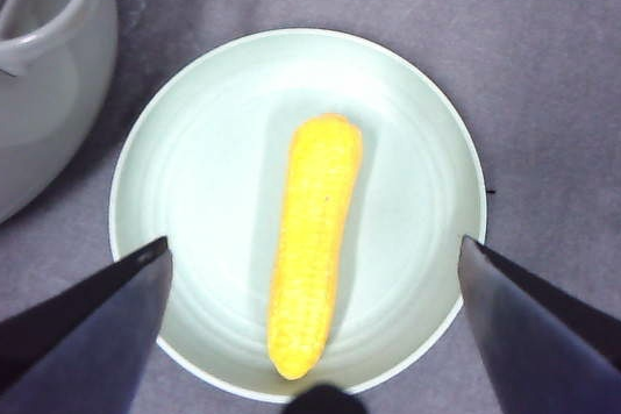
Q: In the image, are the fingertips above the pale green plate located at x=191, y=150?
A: No.
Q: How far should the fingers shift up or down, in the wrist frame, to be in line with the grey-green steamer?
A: A correction of 2.4 cm up.
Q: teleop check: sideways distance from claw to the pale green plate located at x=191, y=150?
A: 7.3 cm to the left, more or less.
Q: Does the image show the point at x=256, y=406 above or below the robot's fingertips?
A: The point at x=256, y=406 appears below the robot's fingertips in the image.
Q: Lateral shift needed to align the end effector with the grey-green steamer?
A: That's 12.4 cm to the left.
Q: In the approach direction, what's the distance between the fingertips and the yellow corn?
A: Approx. 11.1 cm.
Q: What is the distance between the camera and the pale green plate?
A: Approximately 30.9 cm.
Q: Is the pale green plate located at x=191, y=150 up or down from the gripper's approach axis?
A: You'd move down.
